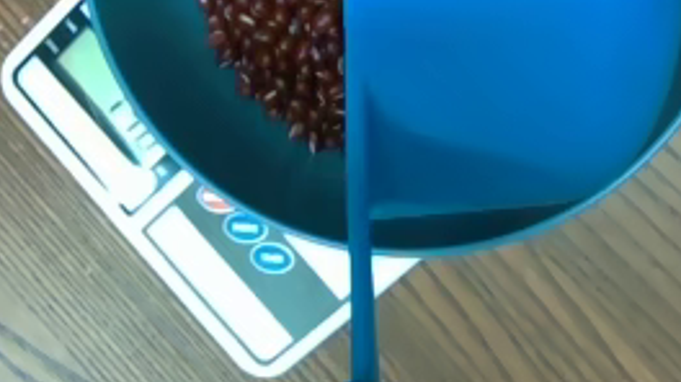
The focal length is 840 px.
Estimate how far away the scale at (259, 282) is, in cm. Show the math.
True span: about 15.2 cm
Edges: (25, 38), (322, 340)
Apparent span = sqrt((322 - 25)^2 + (340 - 38)^2) = 424 px
Distance from the camera = focal length * true span / apparent span = 840 * 15.2 / 424 = 30.1 cm
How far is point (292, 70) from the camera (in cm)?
25.5
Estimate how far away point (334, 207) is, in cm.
23.1
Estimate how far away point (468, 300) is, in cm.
31.4
